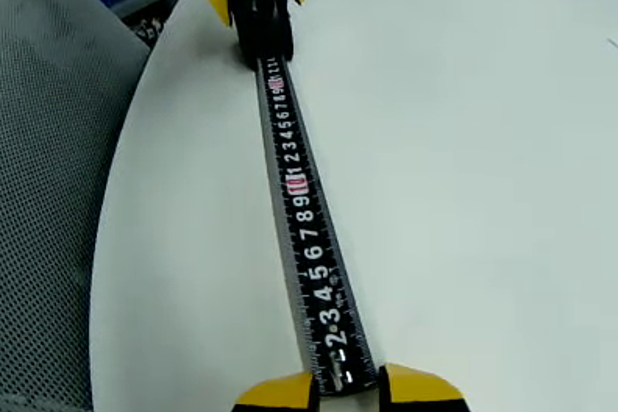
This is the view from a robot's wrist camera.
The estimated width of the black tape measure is 2.6 cm.
